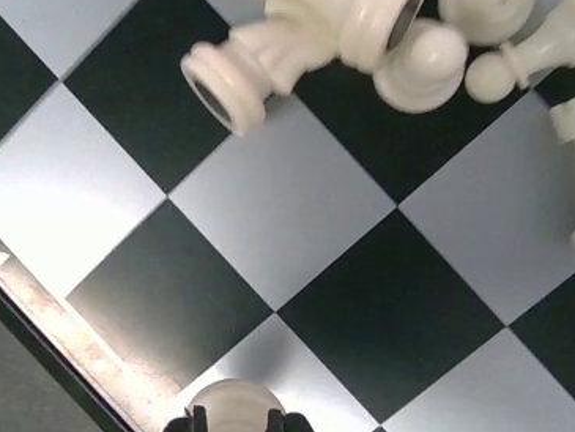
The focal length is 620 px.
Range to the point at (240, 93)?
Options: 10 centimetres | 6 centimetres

10 centimetres

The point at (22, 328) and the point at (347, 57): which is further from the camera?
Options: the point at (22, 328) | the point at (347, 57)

the point at (22, 328)

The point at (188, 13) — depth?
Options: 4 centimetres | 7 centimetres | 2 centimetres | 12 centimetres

12 centimetres

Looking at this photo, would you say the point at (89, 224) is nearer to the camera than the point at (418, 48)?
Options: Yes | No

No

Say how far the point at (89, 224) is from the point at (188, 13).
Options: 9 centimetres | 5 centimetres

5 centimetres

